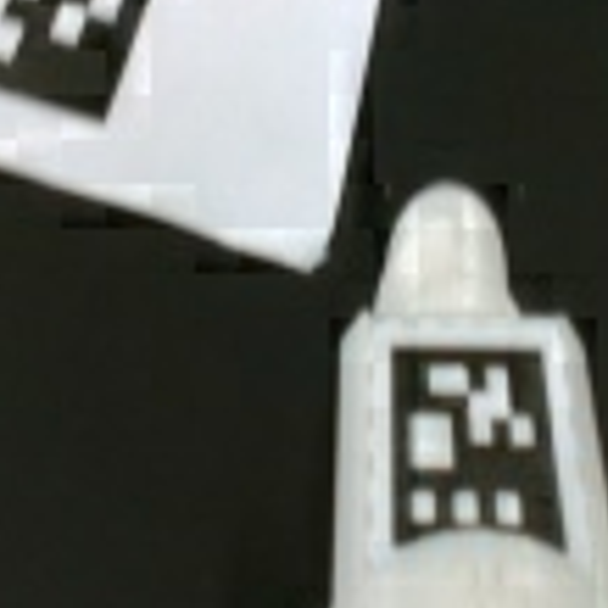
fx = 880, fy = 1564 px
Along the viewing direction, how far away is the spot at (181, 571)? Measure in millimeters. 140 millimeters or so.
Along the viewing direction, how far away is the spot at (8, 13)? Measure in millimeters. 195 millimeters or so.
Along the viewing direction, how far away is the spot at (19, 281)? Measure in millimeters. 165 millimeters or so.
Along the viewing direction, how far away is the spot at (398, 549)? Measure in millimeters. 93 millimeters or so.
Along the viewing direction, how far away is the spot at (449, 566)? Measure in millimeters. 89 millimeters or so.
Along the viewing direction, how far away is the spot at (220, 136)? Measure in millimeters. 177 millimeters or so.
